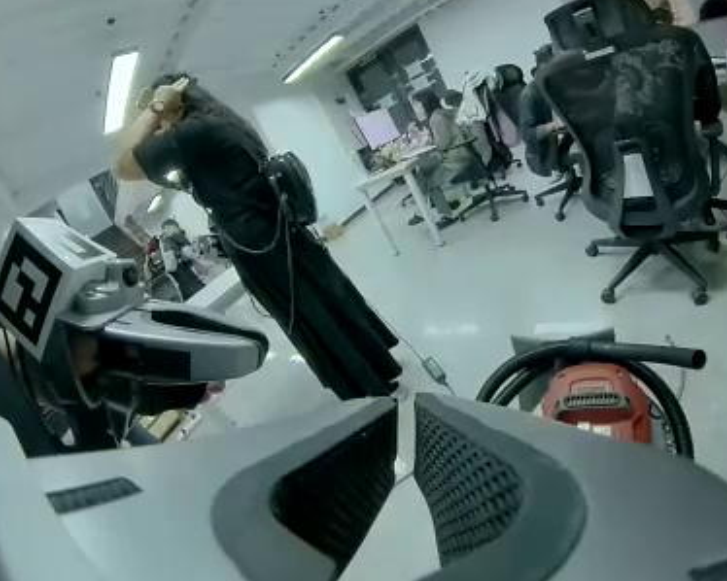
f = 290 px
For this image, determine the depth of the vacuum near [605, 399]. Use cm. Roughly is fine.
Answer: 43
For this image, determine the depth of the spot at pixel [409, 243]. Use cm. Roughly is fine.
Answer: 288
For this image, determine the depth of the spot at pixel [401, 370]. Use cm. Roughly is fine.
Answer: 139
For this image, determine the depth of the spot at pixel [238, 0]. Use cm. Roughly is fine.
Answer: 200
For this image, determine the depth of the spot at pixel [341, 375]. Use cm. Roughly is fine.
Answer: 128
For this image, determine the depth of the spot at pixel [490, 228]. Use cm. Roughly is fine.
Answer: 225
